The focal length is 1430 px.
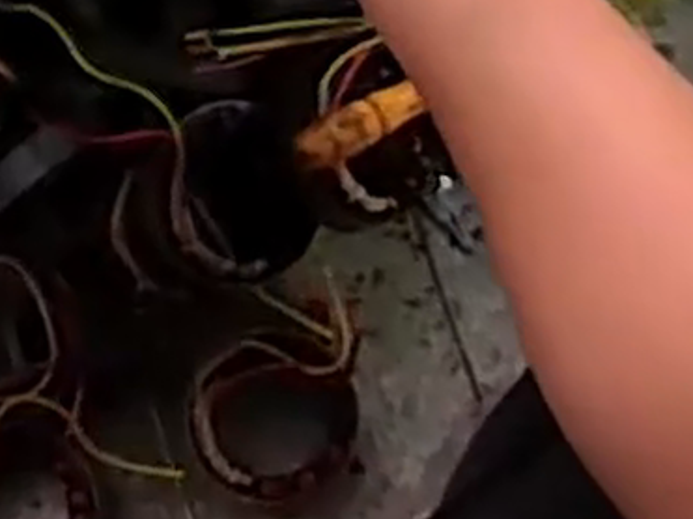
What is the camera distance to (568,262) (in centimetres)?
46.7

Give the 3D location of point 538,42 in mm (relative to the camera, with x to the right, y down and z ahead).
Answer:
(60, -69, 465)

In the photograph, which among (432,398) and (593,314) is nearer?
(593,314)

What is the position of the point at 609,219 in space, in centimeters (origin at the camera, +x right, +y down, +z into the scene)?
(8.1, -1.2, 45.8)

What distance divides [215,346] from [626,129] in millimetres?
562

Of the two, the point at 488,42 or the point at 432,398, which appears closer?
the point at 488,42

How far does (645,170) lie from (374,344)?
57.0cm

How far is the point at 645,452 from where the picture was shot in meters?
0.45

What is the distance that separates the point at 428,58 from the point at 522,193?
2.16 inches

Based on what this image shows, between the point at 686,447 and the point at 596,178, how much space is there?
0.09 m

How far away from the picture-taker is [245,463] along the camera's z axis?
96.1 cm

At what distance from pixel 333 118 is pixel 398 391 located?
0.24 m

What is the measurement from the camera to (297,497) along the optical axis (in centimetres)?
97.0

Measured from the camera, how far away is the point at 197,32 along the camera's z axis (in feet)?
2.99

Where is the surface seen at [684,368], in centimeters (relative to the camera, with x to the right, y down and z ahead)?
(10.1, 3.3, 44.5)

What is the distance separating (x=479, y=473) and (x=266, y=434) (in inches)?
14.71

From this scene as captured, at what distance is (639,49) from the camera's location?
18.57 inches

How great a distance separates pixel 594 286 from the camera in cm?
46.2

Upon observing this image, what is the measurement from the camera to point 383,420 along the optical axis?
1.01 metres

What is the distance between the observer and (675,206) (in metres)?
0.45
